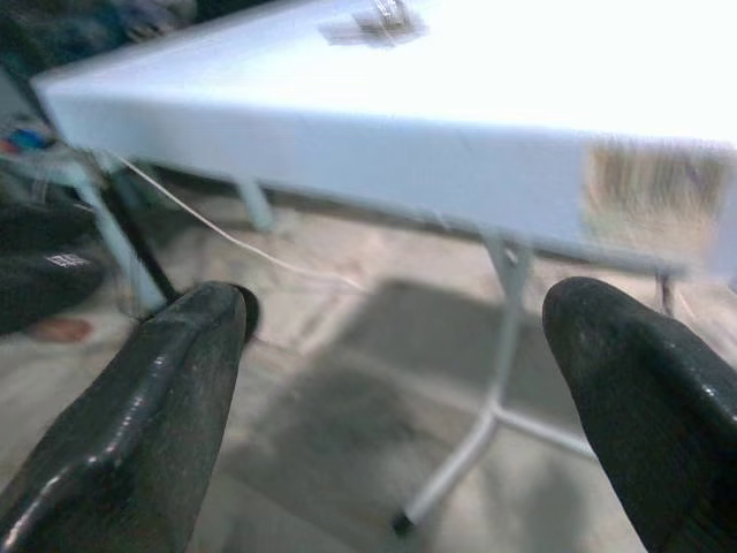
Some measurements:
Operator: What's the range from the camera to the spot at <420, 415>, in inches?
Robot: 38.0
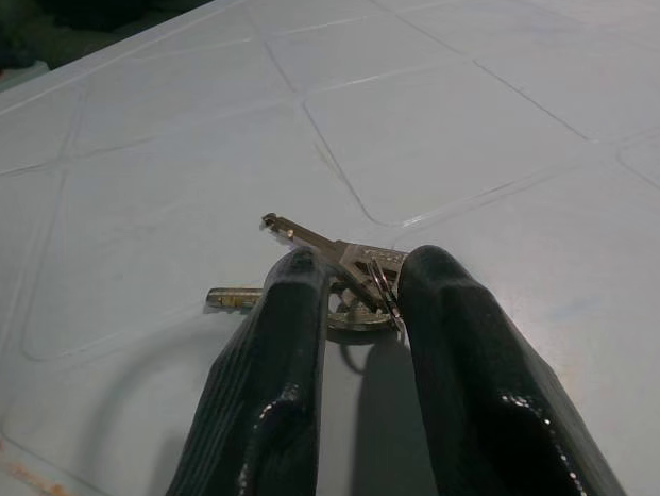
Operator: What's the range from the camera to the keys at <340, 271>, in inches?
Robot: 5.4
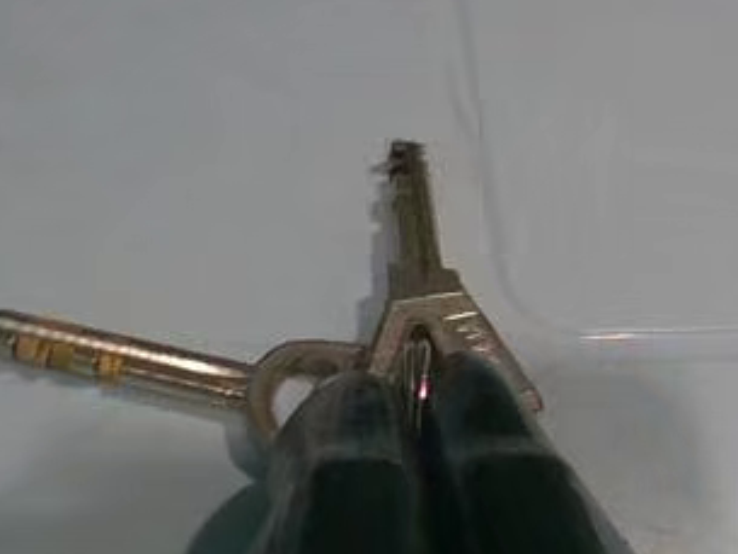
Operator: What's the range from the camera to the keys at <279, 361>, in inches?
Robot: 4.7
